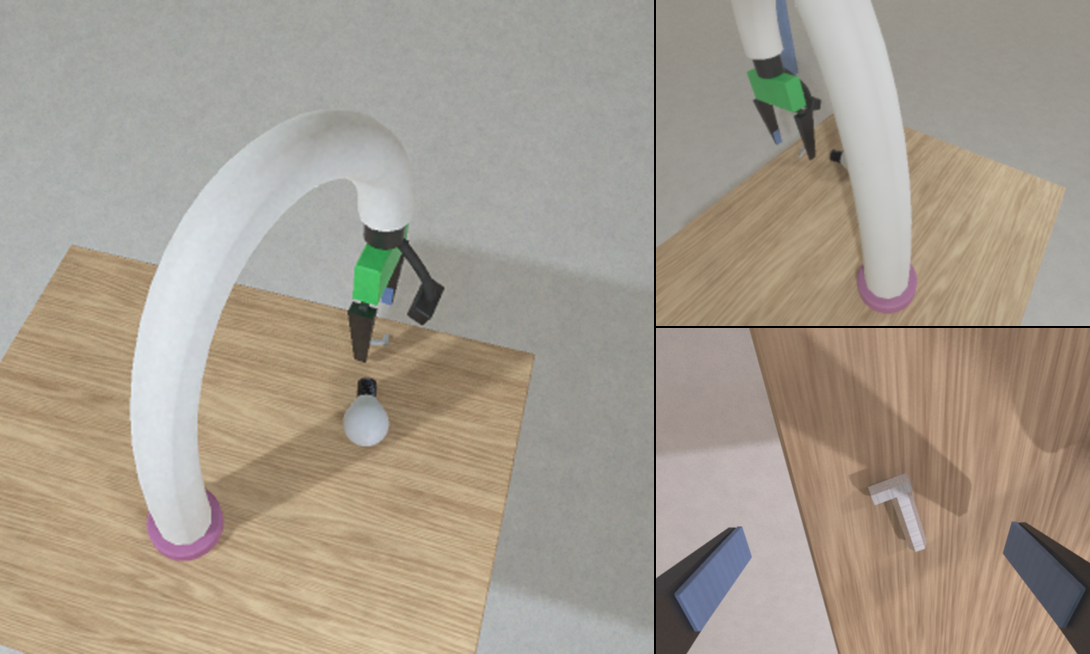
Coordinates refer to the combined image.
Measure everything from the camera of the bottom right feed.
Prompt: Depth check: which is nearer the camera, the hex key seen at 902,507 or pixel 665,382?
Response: hex key seen at 902,507

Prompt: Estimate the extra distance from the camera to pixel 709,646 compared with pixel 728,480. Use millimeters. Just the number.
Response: 372

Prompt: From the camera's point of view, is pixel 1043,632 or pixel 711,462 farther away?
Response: pixel 711,462

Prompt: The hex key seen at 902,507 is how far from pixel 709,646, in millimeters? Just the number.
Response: 1669

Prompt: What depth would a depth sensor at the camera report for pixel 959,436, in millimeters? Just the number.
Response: 87

